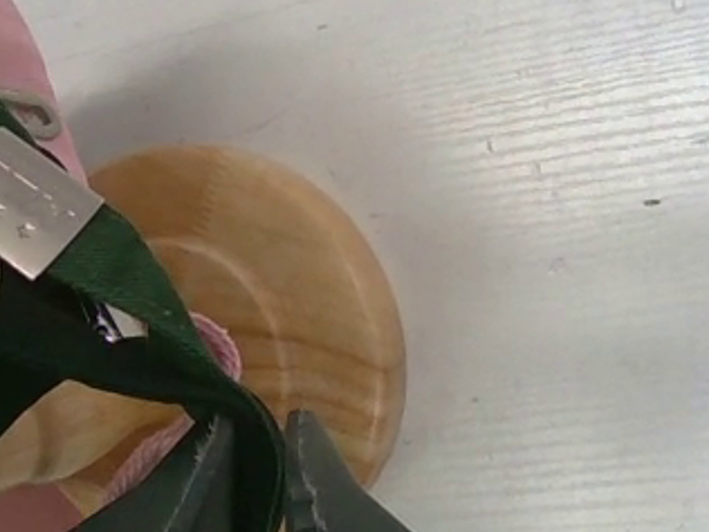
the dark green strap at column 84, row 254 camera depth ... 6 in.
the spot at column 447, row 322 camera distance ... 12 in.
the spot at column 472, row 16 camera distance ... 11 in.
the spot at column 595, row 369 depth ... 11 in.
